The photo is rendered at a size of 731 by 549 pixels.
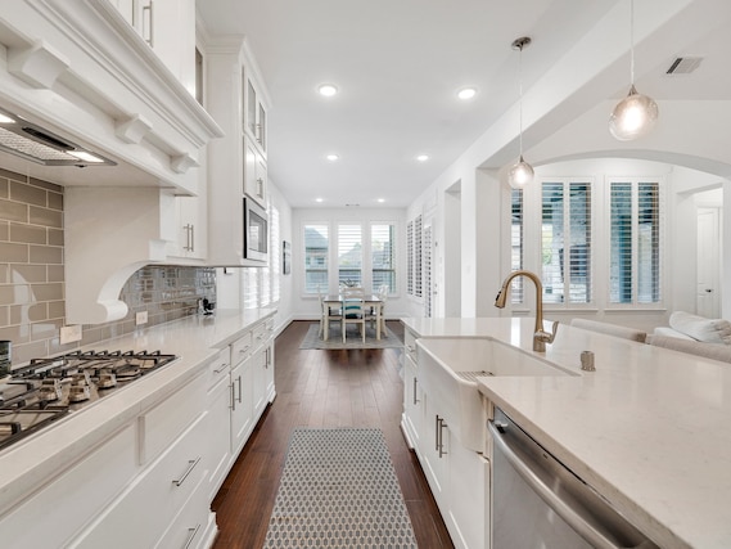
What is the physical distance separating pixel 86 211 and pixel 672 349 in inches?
111

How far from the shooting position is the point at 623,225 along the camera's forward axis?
528 centimetres

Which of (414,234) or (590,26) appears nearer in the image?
(590,26)

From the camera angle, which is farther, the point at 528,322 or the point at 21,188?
the point at 528,322

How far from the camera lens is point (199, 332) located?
201 centimetres

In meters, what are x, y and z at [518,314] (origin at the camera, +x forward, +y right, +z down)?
(4.95, 2.18, 0.57)

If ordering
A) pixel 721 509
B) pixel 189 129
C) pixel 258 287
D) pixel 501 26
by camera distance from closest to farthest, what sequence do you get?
pixel 721 509
pixel 189 129
pixel 501 26
pixel 258 287

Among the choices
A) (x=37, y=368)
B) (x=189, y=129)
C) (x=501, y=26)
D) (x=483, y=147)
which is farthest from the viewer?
(x=483, y=147)

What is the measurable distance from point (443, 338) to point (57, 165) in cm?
189

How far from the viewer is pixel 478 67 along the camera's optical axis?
2.65 metres

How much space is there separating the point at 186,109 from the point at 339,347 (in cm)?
449

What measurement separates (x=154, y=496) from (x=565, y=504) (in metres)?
1.12

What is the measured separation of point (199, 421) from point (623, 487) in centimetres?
139

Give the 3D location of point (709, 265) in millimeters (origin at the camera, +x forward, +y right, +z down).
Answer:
(5790, 5599, -145)

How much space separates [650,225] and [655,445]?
6.00m

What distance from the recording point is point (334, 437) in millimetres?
2477

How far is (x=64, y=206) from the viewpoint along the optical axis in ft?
4.49

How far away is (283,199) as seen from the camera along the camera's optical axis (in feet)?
22.8

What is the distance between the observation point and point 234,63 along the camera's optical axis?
2.27 m

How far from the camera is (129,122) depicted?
103 centimetres

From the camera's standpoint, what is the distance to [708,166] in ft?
12.7

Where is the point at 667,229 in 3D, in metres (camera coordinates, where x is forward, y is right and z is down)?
(5.25, 4.48, -0.67)
